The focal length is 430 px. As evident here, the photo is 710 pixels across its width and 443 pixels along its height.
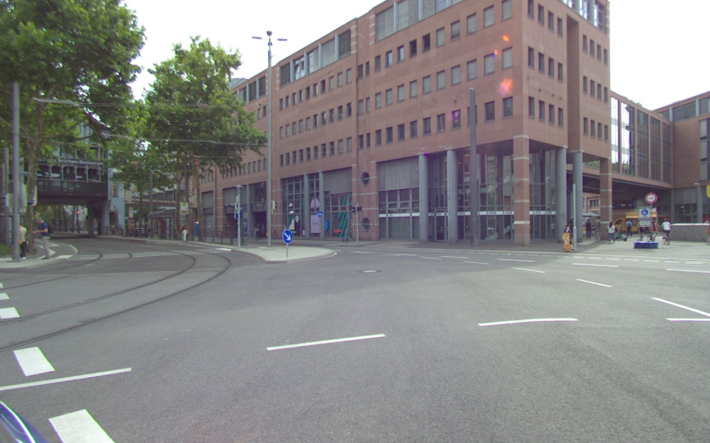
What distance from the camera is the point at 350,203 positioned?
4104cm

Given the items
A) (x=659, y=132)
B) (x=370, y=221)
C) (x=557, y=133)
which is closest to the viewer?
(x=557, y=133)

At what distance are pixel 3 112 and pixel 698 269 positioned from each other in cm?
3682

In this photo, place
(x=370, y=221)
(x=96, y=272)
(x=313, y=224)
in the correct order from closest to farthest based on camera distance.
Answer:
(x=96, y=272) → (x=370, y=221) → (x=313, y=224)

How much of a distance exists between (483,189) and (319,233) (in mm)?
17631

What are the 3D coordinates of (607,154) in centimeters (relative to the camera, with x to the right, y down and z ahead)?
(2136, -553, 3580)

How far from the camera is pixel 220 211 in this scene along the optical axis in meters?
63.8

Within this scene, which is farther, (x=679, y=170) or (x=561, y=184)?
(x=679, y=170)

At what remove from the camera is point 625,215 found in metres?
59.8

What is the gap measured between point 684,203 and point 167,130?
240ft

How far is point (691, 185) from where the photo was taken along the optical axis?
210ft

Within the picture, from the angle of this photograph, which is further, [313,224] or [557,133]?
[313,224]

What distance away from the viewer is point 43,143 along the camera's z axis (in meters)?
25.8

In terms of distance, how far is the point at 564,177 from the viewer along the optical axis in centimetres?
3066

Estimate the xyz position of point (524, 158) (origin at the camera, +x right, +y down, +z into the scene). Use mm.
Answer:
(10711, -3901, 27015)

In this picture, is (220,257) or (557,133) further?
(557,133)

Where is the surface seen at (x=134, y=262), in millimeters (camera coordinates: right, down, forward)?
(-10370, 1866, 20925)

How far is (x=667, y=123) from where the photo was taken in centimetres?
6586

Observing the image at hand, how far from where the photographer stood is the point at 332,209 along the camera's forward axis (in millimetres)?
43475

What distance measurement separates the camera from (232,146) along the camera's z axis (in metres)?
36.1

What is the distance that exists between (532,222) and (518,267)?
18135mm

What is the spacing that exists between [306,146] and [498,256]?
28967mm

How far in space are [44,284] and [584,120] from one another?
35.3 m
